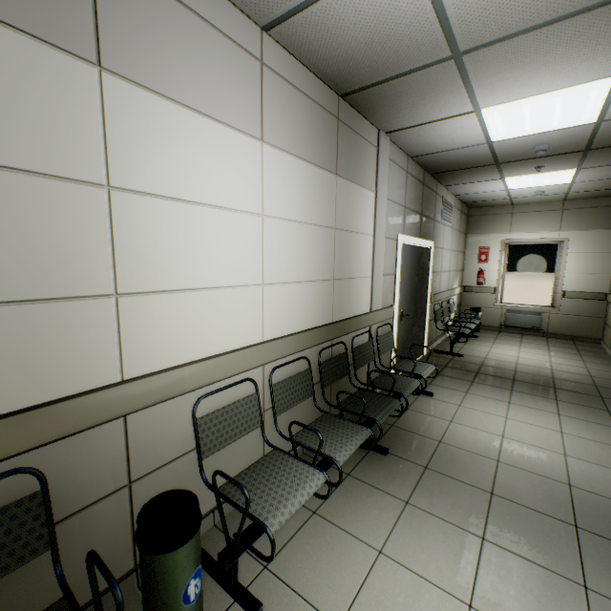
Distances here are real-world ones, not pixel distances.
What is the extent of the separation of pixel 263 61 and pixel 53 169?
1.56m

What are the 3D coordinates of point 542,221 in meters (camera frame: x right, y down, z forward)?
(5.81, -2.07, 7.48)

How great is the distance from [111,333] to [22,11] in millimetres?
1272

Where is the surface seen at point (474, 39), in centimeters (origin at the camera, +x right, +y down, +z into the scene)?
(115, -181, 207)

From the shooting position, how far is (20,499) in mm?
1202

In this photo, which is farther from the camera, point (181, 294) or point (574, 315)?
point (574, 315)

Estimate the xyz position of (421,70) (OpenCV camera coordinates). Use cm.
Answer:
(92, -186, 241)

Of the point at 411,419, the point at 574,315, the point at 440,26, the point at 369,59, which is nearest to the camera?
the point at 440,26

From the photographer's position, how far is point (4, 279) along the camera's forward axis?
116 centimetres

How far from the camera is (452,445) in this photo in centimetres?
303

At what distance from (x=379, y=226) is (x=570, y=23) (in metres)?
2.13

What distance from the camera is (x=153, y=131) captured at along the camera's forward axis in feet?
5.05

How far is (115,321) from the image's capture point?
148 cm

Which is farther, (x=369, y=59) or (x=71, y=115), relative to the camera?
(x=369, y=59)

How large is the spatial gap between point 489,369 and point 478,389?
1031 millimetres

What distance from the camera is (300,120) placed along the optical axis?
2430mm

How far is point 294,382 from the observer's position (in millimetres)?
2562

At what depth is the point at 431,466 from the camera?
8.90 feet

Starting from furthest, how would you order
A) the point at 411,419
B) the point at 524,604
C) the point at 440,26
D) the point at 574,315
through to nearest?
the point at 574,315, the point at 411,419, the point at 440,26, the point at 524,604

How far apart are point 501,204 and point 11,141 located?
9189mm

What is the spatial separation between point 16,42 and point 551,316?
382 inches

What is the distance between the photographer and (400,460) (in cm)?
279

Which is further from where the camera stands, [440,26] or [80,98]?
[440,26]
